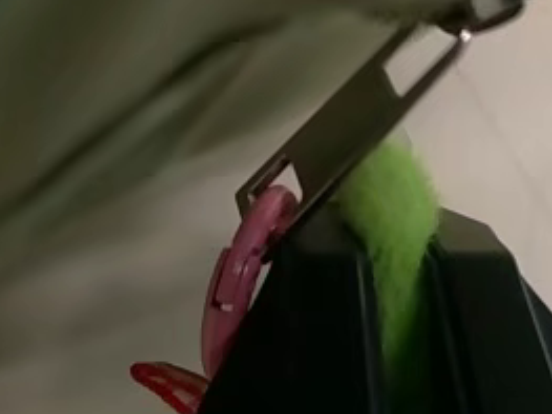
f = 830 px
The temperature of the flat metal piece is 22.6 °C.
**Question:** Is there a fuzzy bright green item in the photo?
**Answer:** Yes, there is.

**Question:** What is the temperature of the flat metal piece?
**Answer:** The temperature of the flat metal piece is 22.6 °C.

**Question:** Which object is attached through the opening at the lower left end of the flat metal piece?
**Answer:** A pink ring-like clip.

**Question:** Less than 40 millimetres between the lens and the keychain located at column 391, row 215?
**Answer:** No.

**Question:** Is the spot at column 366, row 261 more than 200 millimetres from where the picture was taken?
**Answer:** No.

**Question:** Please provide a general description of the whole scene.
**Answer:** A flat metal piece with cut-out openings extends diagonally across the view, with a pink ring-like clip at its lower end and a red item near the bottom. A fuzzy bright green item is visible beside the black gripper jaws. The background is pale, with greenish, fabric-like material in the upper left.

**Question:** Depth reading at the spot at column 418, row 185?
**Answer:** ~82 millimetres.

